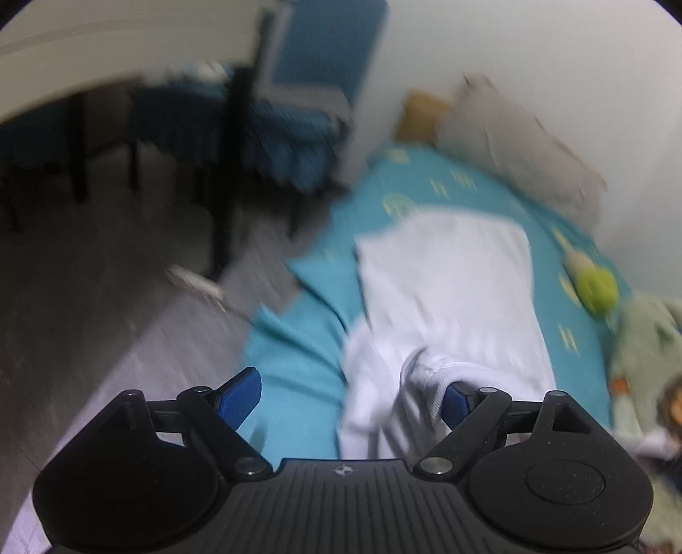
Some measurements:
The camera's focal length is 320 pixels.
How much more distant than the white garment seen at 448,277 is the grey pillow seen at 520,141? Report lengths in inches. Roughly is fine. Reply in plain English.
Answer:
How much farther the grey pillow seen at 520,141 is than the white garment seen at 448,277 from the camera: 18 in.
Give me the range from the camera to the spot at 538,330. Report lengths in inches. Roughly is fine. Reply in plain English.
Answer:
The range from the camera to the spot at 538,330 is 15 in.
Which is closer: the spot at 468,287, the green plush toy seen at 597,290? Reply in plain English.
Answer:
Depth-wise, of the spot at 468,287 and the green plush toy seen at 597,290, the nearer is the spot at 468,287.
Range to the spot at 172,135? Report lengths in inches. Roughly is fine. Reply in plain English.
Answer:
The range from the camera to the spot at 172,135 is 33 in.
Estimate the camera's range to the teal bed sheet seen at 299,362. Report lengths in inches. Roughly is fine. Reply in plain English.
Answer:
The teal bed sheet seen at 299,362 has a depth from the camera of 11 in.
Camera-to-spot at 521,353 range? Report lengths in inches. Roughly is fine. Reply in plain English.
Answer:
The z-distance from the camera to the spot at 521,353 is 14 in.
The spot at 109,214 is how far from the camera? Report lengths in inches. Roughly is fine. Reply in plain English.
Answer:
The camera's distance to the spot at 109,214 comes out to 35 in.
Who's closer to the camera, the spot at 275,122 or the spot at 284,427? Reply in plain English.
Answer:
Of the spot at 275,122 and the spot at 284,427, the lower depth value goes to the spot at 284,427.
